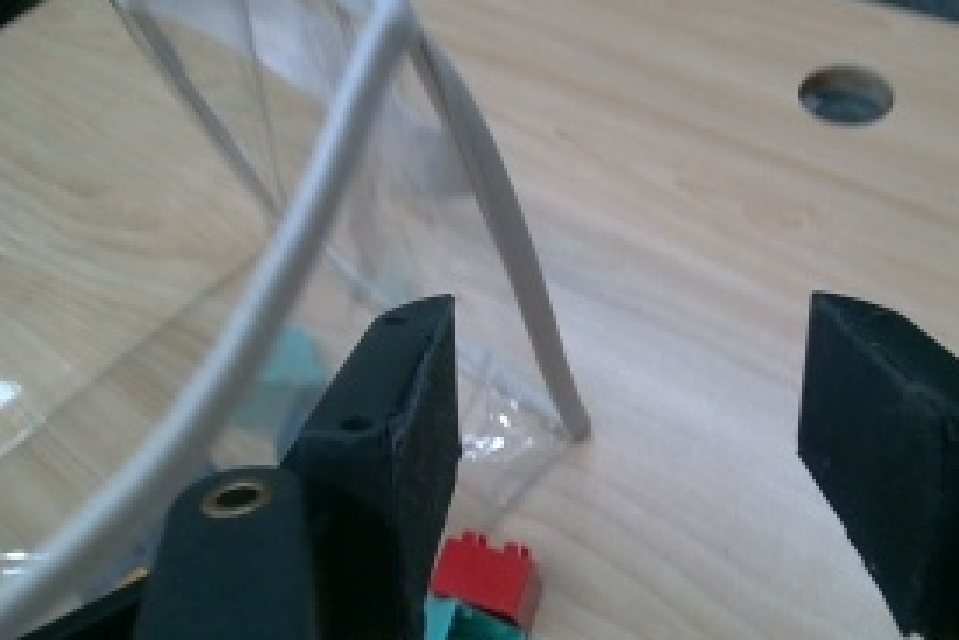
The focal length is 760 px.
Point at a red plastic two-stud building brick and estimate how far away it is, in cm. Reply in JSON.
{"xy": [488, 575], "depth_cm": 25.3}
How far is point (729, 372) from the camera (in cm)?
32.0
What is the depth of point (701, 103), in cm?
41.9
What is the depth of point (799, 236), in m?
0.358
